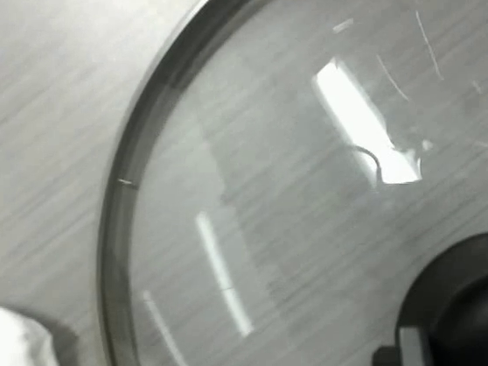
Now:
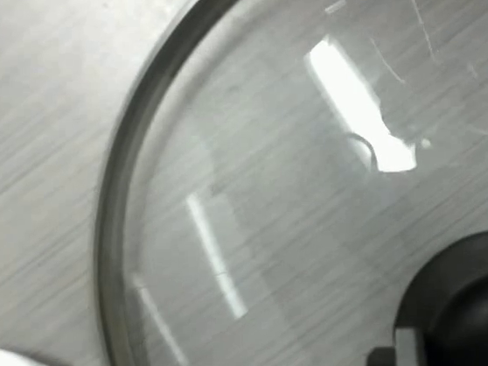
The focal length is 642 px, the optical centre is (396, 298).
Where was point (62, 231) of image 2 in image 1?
[49, 180]
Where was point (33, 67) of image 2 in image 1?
[16, 3]
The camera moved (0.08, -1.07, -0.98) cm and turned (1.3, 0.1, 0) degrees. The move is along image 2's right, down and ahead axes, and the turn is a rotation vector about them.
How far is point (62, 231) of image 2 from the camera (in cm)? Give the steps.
Match in image 1: (49, 180)
Lens distortion: small
With the camera's turn undone = (49, 180) rotated by (-1.3, -0.1, 0) degrees = (49, 195)
Disparity in y = 195 - 231 = -36 px
Pixels from centre = 195 - 298 = -103 px
Depth = (focal length · move down - pixels from centre · move ahead) / disparity = (642 · (-1.07) - (-103) · (-0.98)) / (-36) = (-686.94 - 100.94) / (-36) = -787.88 / (-36) = 21.9 cm
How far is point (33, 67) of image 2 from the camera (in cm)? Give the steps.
Match in image 1: (16, 3)
Lens distortion: small
With the camera's turn undone = (16, 3) rotated by (-1.3, -0.1, 0) degrees = (18, 20)
Disparity in y = 20 - 67 = -47 px
Pixels from centre = 20 - 298 = -278 px
Depth = (focal length · move down - pixels from centre · move ahead) / disparity = (642 · (-1.07) - (-278) · (-0.98)) / (-47) = (-686.94 - 272.44) / (-47) = -959.38 / (-47) = 20.4 cm
